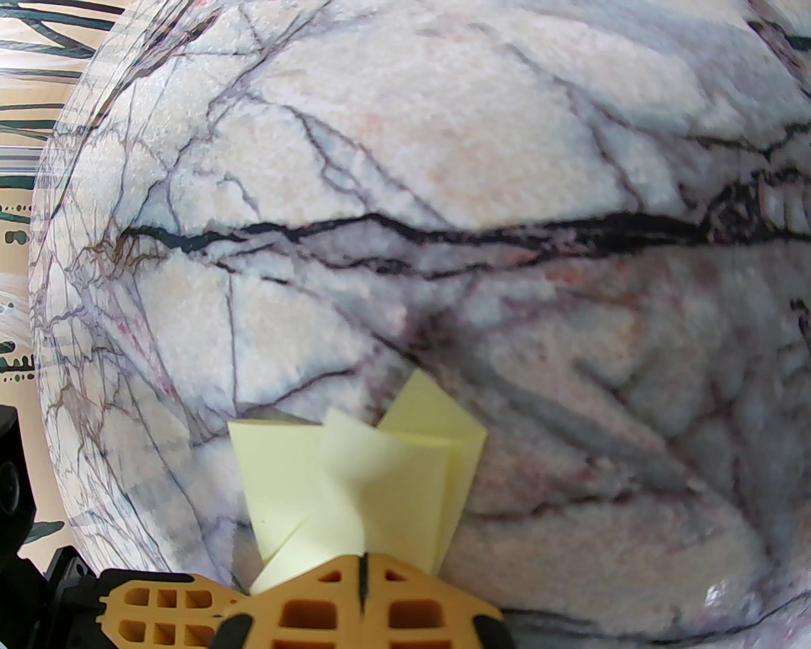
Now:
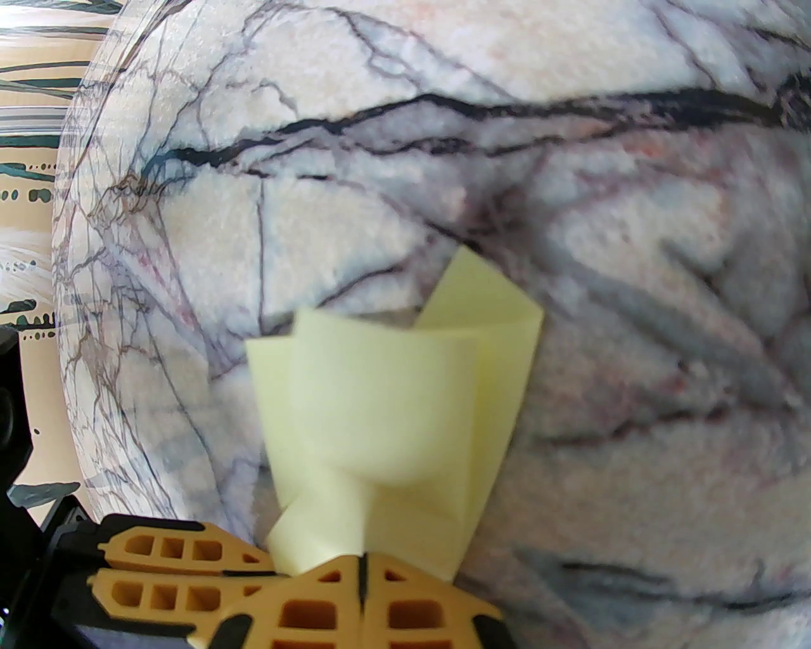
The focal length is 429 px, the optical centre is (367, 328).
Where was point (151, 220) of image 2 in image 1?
[128, 291]
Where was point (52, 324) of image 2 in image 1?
[31, 367]
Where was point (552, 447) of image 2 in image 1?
[482, 521]
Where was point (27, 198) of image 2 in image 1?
[4, 240]
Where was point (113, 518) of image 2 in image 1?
[110, 572]
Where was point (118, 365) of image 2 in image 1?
[101, 420]
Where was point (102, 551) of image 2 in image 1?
[104, 604]
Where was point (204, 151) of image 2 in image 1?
[176, 234]
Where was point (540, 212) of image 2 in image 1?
[469, 333]
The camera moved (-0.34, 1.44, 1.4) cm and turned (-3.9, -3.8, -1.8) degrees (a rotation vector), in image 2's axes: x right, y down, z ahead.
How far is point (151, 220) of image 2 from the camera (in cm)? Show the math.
Match in image 1: (128, 291)
Lens distortion: too large to triangulate
Estimated depth: about 16.1 cm
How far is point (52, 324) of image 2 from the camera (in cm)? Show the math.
Match in image 1: (31, 367)
Lens distortion: too large to triangulate
Estimated depth: about 50.3 cm
